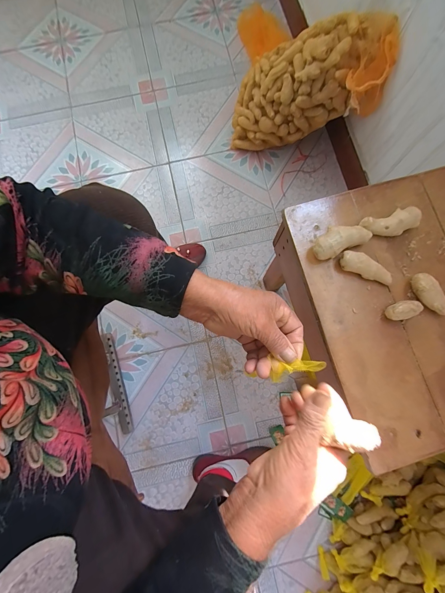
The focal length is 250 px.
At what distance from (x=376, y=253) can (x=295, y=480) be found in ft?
1.092

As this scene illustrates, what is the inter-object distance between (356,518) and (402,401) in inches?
19.12

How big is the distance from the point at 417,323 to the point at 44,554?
474mm

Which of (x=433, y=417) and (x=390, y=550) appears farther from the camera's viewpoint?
(x=390, y=550)

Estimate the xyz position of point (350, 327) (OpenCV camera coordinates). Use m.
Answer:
(0.185, 0.045, 0.367)

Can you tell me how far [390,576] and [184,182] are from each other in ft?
3.795

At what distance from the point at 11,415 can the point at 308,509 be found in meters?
0.235

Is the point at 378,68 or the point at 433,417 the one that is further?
the point at 378,68

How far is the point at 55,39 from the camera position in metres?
1.136

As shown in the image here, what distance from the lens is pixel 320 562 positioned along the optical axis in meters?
0.637

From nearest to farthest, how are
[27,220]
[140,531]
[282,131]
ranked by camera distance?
[27,220]
[140,531]
[282,131]

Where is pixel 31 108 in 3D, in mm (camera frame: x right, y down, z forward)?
(-781, -771, 1038)

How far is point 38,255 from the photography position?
244 millimetres

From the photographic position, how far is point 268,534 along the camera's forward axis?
0.656 ft

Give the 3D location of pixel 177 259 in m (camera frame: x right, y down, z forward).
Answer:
(-0.047, -0.039, 0.262)

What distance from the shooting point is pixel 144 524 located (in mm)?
314

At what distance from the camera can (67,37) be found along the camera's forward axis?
1126 mm

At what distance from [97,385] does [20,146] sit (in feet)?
3.300

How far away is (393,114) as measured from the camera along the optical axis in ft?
2.013

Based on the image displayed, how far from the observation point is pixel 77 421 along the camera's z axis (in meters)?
0.235

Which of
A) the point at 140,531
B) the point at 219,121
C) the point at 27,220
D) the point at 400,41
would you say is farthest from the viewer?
the point at 219,121

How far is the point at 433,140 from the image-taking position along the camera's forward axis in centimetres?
52.7

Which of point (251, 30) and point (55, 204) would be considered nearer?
point (55, 204)
